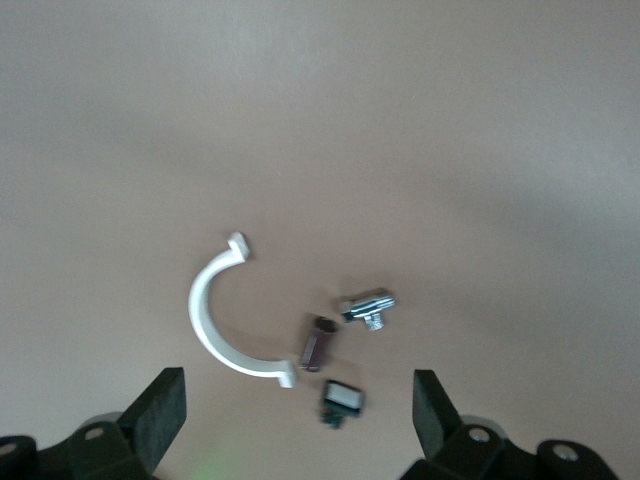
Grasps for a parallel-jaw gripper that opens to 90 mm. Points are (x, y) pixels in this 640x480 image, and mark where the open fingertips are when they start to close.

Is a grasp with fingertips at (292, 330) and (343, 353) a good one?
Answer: Yes

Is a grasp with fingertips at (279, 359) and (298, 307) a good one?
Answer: No

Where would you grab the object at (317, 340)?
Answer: [[300, 334], [335, 347]]

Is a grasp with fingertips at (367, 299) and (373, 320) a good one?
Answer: No

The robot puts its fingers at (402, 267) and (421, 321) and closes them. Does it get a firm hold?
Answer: No

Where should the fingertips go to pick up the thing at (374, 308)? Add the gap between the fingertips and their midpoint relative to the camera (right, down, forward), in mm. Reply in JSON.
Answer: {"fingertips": [[362, 288], [378, 331]], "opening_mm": 58, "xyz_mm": [54, 75, 445]}

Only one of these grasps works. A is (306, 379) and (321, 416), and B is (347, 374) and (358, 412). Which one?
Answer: B

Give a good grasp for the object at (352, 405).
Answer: [[312, 389], [367, 409]]

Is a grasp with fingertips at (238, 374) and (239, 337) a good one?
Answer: Yes

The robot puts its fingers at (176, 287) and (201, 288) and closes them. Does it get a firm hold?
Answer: No

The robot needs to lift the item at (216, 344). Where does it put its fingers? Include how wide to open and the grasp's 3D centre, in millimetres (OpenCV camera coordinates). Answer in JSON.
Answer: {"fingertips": [[184, 323], [224, 313]], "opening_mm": 57, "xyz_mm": [-147, 92, 478]}

